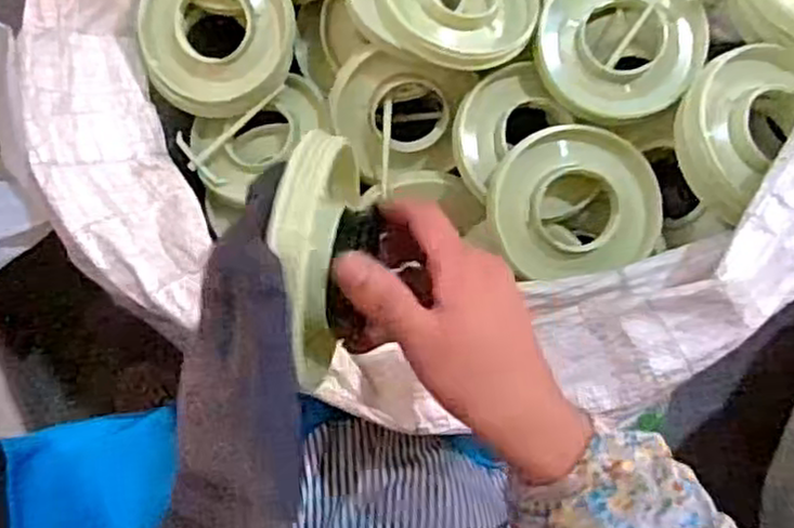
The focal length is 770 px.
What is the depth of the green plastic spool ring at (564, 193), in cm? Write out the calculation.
Edges: (486, 202), (662, 202)
Physical size ~ 13.8 cm
Apparent size = 662 - 486 = 176 px
Distance = focal length * physical size / apparent size = 770 * 13.8 / 176 = 60.4 cm
